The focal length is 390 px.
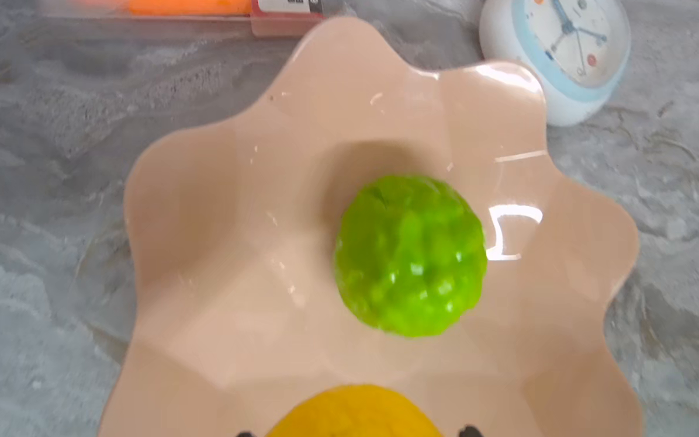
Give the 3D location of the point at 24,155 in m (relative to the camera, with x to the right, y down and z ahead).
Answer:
(-0.154, -0.028, 0.190)

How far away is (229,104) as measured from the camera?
0.720 feet

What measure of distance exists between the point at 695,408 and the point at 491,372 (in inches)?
8.09

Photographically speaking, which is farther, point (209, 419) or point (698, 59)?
point (698, 59)

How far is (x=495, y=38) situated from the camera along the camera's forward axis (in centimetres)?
25.0

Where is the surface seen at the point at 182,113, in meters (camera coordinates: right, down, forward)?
(-0.089, -0.052, 0.212)

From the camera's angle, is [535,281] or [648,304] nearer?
[535,281]

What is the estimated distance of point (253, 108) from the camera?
0.557 ft

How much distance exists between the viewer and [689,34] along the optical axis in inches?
13.46

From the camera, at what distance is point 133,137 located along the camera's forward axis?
204 millimetres

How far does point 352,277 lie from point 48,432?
15.4 centimetres

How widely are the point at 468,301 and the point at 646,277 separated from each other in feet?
0.708

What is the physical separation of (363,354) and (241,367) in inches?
2.70

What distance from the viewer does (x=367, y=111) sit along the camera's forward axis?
199 mm

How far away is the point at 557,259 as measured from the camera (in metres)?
0.223

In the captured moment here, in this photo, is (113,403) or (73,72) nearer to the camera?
(113,403)

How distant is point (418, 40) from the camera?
260 millimetres
